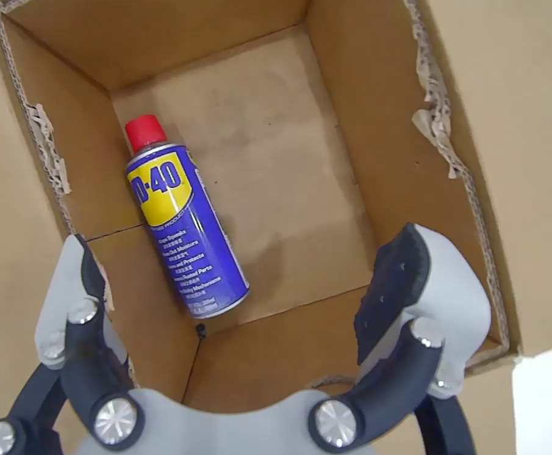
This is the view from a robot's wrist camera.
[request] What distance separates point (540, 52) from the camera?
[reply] Approx. 164mm.
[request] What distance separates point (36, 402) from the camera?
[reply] Approx. 68mm.
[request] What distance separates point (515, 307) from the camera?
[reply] Approx. 182mm.
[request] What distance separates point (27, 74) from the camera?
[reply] Approx. 151mm.
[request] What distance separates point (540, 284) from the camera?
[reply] Approx. 180mm.
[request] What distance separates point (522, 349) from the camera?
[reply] Approx. 186mm.
